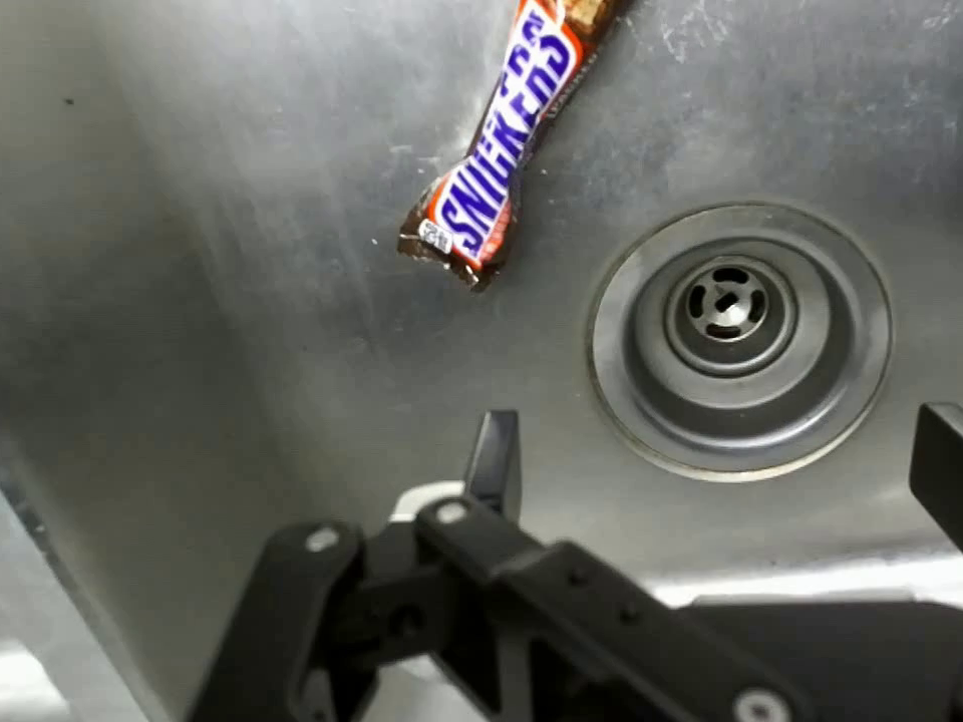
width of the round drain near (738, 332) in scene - 5 inches.
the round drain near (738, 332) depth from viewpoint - 12 inches.
